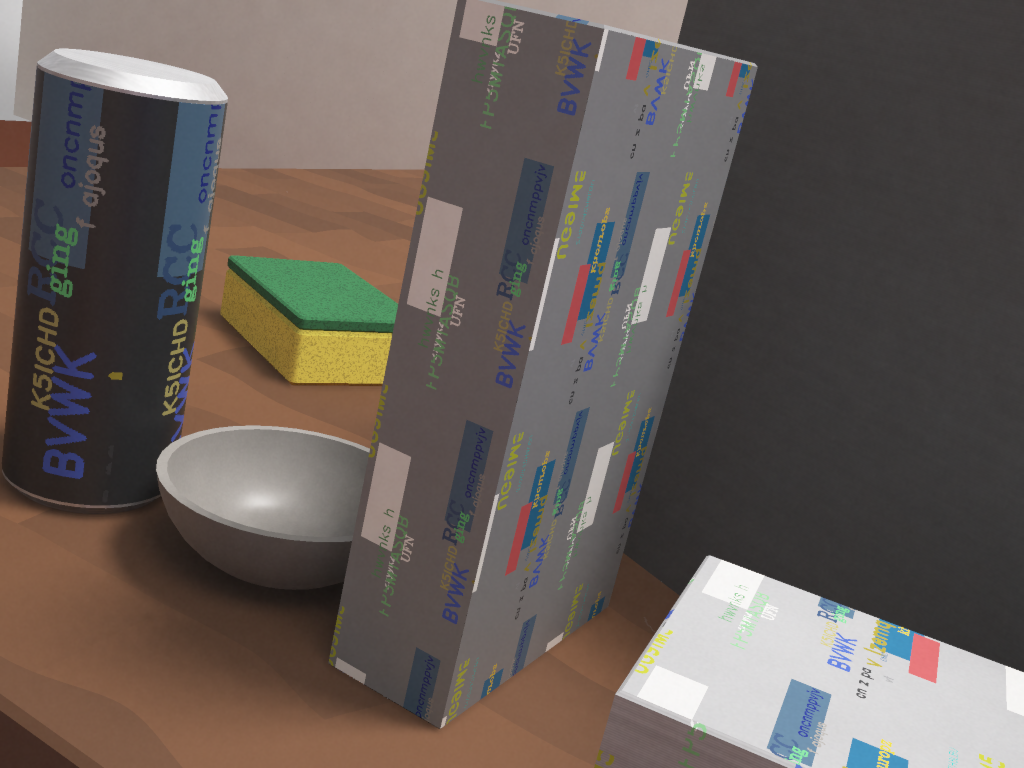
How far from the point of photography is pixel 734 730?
190 millimetres

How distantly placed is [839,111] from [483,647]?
0.606 feet

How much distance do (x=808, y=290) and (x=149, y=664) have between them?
0.21 m

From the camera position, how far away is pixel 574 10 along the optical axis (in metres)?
3.81

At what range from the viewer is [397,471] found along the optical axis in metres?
0.28

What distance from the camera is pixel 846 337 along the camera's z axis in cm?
33.0

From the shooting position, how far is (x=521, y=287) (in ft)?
0.83

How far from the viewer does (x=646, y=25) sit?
3.70m

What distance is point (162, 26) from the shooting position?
4.66 m

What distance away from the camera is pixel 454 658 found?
278 mm

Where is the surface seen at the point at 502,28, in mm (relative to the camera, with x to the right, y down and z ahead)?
(-2, -77, 244)

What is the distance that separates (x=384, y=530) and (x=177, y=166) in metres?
0.12

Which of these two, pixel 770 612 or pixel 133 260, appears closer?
pixel 770 612

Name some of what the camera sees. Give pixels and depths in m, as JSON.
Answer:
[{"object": "can", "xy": [108, 276], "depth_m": 0.322}, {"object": "sponge", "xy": [310, 319], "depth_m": 0.487}]

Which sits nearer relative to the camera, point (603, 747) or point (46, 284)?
point (603, 747)

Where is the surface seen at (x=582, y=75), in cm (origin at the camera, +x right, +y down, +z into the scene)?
(1.5, -6.4, 23.6)

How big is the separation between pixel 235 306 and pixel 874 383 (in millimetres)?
329

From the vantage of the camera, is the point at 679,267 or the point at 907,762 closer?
the point at 907,762
